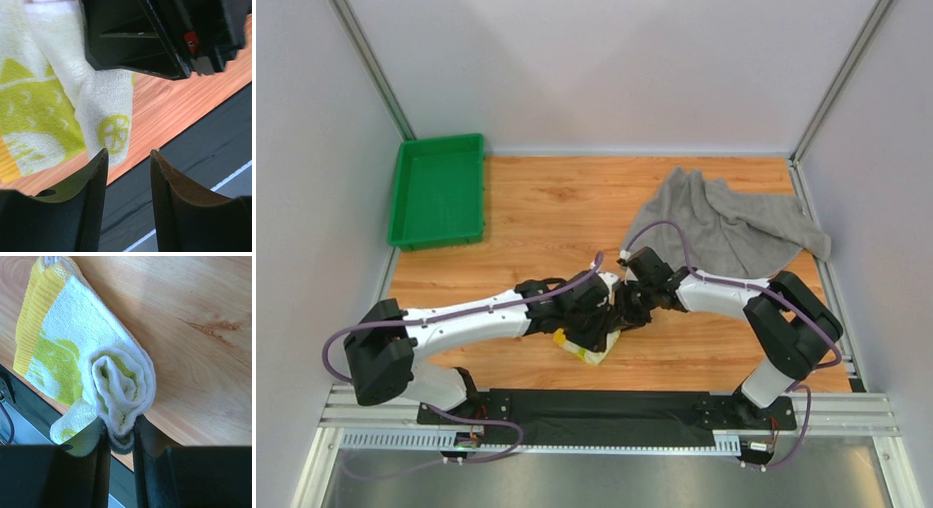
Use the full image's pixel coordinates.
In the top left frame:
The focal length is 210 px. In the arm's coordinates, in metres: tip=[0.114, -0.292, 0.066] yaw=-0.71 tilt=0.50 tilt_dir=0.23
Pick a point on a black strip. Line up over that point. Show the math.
Black strip: at (231, 130)
Spot straight below the gripper: (123, 144)
Error right in the picture ≈ 0.151 m
Error up in the picture ≈ -0.033 m (as if seen from straight overhead; perspective puts the point's pixel above the landing spot)
Picture right, in the arm's axes = (cos(yaw), sin(yaw)) = (cos(-0.71), sin(-0.71)) = (0.758, -0.652)
Picture up, in the arm's axes = (-sin(yaw), cos(yaw)) = (0.652, 0.758)
Move = error right * picture right + error up * picture up = 0.151 * (0.758, -0.652) + (-0.033) * (0.652, 0.758) = (0.093, -0.123) m
New position = tip + move = (0.114, -0.292) + (0.093, -0.123) = (0.207, -0.415) m
Length of the move = sqrt(0.093^2 + (-0.123)^2) = 0.154 m
Lined up to begin with (within 0.02 m)? 0.154 >= 0.02, so no
